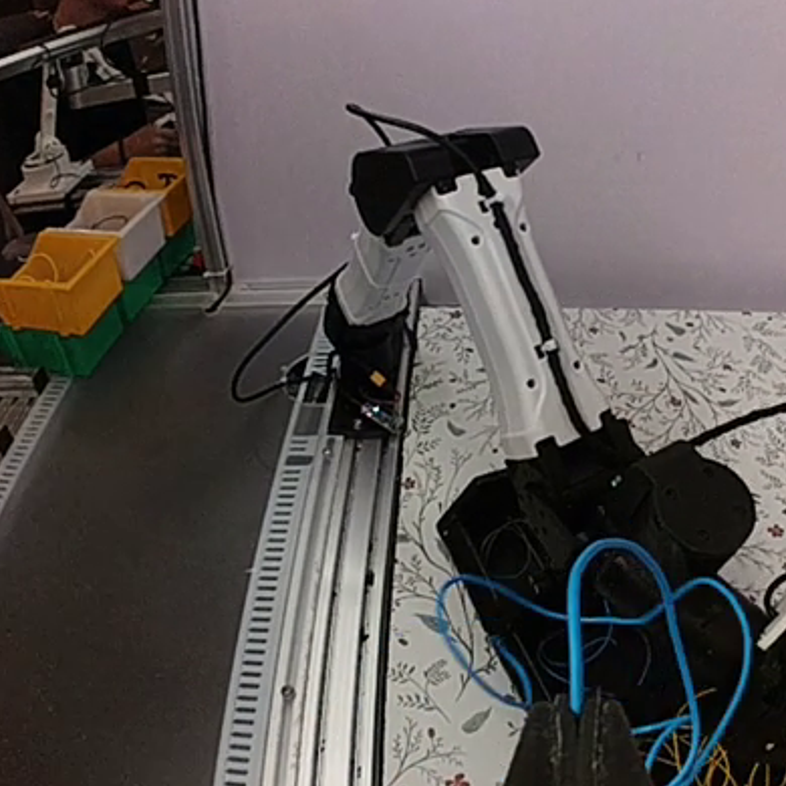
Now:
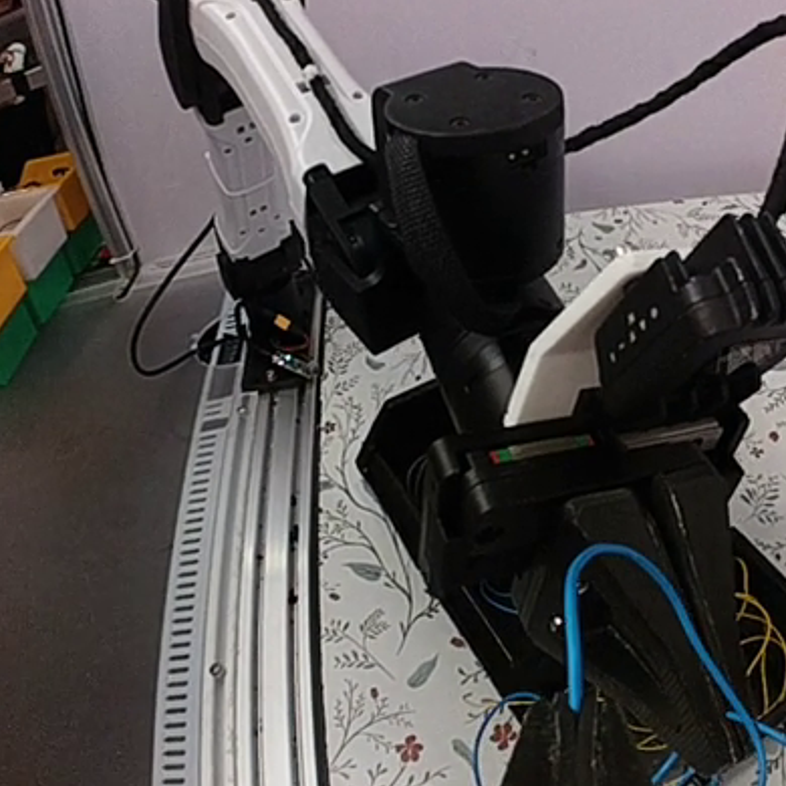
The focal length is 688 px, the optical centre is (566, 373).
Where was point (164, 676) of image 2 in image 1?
[235, 688]
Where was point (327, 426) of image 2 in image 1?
[407, 482]
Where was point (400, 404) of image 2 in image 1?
[486, 482]
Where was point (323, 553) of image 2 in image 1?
[396, 600]
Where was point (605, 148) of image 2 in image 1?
[687, 251]
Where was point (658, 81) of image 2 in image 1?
[746, 198]
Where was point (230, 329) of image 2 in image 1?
[319, 368]
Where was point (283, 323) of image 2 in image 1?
[378, 379]
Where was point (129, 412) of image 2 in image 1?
[215, 430]
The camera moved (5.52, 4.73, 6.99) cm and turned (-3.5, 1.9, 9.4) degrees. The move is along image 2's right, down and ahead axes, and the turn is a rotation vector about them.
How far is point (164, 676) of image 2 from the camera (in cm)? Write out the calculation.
Same point in image 1: (235, 688)
Lens distortion: too large to triangulate
Estimated depth ≈ 42.3 cm
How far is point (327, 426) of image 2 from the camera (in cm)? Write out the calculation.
Same point in image 1: (407, 482)
Lens distortion: too large to triangulate
Estimated depth ≈ 61.4 cm
